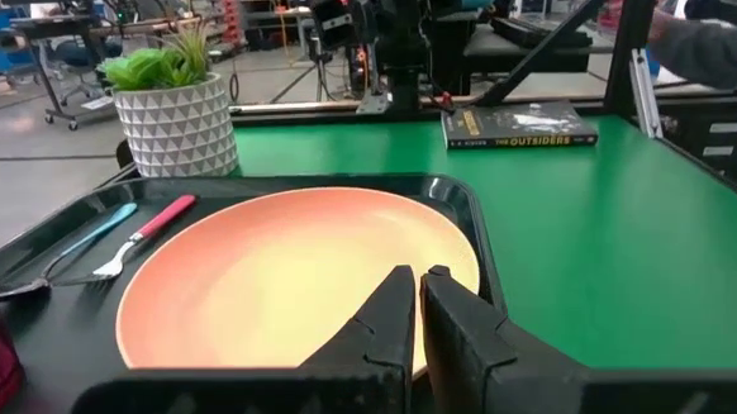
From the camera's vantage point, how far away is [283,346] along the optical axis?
0.285 metres

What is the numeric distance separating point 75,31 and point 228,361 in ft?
19.340

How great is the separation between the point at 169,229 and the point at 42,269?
0.118 metres

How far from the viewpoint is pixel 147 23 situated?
490.3cm

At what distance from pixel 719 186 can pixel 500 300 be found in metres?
0.368

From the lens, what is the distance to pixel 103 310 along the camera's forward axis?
1.133 feet

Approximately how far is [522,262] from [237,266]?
26.0 cm

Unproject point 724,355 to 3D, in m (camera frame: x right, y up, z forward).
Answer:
(0.232, -0.096, 0.256)

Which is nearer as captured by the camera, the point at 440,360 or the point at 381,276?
the point at 440,360

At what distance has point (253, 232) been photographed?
16.13 inches

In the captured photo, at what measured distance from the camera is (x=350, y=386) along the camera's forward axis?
34 mm

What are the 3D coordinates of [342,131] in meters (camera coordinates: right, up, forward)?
(-0.047, 0.140, 0.762)

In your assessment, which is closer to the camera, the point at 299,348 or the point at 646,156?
the point at 299,348

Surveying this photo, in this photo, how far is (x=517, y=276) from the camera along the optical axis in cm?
35.2

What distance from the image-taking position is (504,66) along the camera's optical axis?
118.2 cm

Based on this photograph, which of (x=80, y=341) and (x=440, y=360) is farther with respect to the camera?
(x=80, y=341)

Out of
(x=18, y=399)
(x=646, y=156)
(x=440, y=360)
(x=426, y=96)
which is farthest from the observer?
(x=426, y=96)

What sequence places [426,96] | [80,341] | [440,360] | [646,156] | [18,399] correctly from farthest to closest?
[426,96] > [646,156] > [80,341] > [18,399] > [440,360]

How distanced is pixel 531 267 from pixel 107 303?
1.218ft

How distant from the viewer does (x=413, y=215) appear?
0.392 m

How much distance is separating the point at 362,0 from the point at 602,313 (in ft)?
1.333

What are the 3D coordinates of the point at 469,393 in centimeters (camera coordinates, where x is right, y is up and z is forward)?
(1.6, -2.9, 6.4)

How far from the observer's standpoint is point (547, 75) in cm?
95.0
